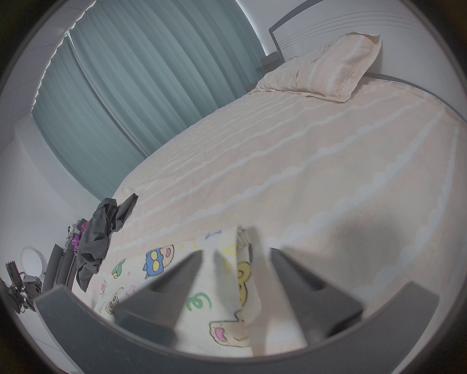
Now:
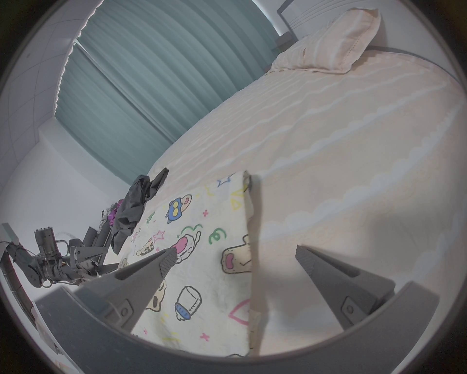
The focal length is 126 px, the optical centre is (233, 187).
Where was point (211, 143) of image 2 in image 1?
[190, 172]
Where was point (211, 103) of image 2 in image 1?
[190, 118]
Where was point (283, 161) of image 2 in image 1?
[302, 229]
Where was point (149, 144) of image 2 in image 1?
[121, 156]
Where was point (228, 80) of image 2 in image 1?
[209, 96]
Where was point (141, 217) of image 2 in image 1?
[106, 253]
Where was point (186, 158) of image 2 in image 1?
[159, 186]
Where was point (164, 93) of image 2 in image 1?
[141, 103]
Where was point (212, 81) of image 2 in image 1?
[193, 96]
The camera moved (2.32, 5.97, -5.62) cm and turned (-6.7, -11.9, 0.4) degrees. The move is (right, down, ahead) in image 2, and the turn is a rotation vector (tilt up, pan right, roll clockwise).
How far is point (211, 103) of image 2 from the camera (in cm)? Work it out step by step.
Match in image 1: (190, 118)
Lens distortion: too large to triangulate
Depth by eye ~ 126.4 cm
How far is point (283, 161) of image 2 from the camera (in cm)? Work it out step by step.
Match in image 1: (302, 229)
Lens distortion: too large to triangulate
Depth by eye ~ 15.2 cm
